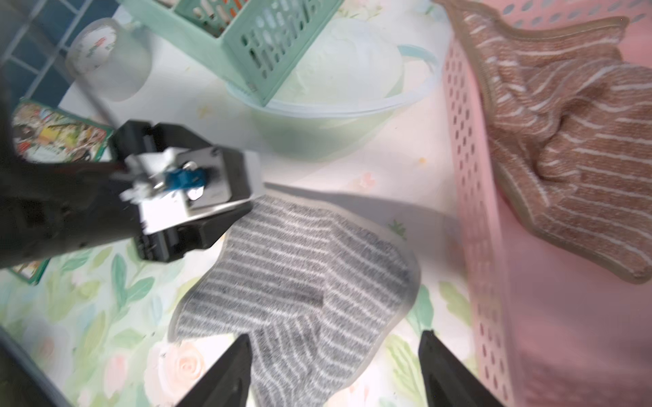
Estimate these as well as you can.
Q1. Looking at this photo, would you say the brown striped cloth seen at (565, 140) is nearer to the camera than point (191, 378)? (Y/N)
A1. Y

